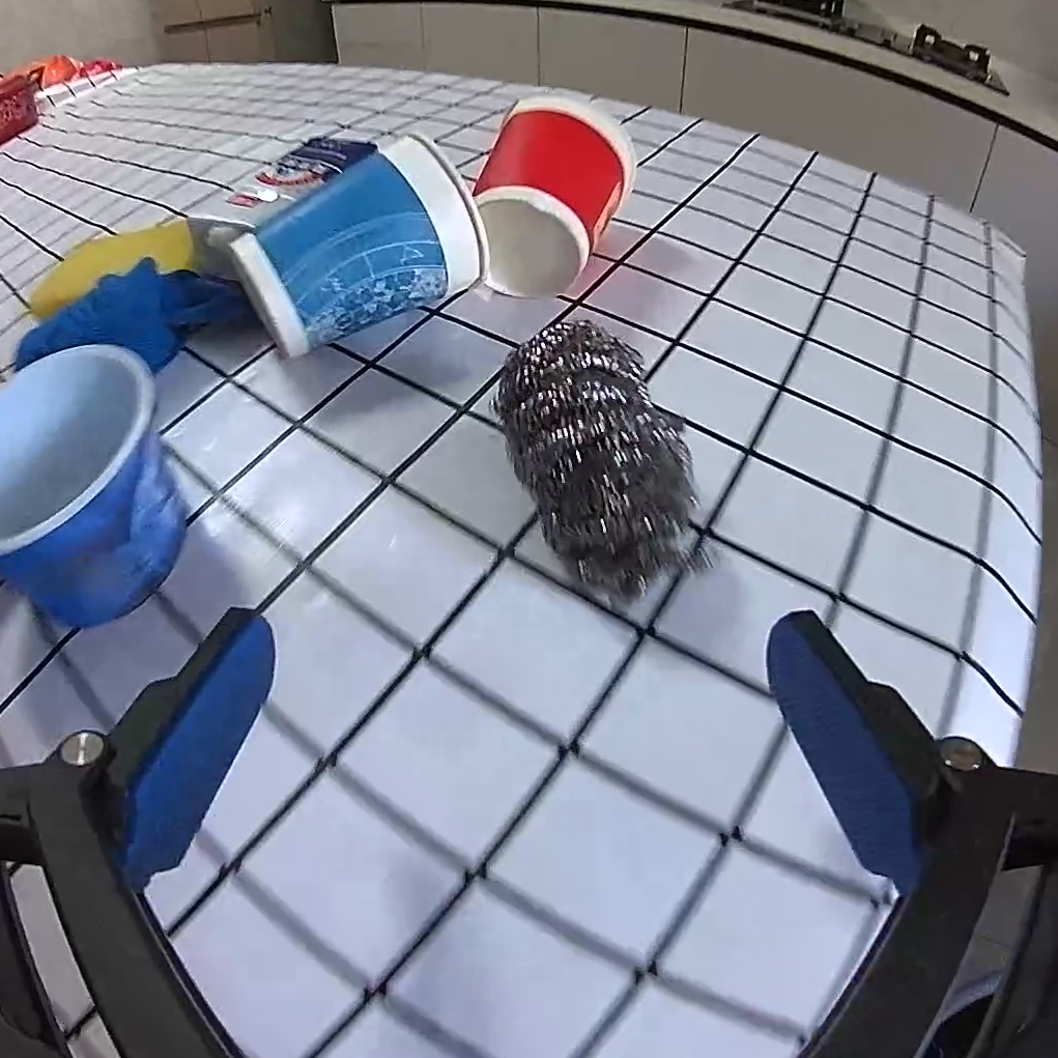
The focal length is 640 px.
steel scourer in view ... Yes.
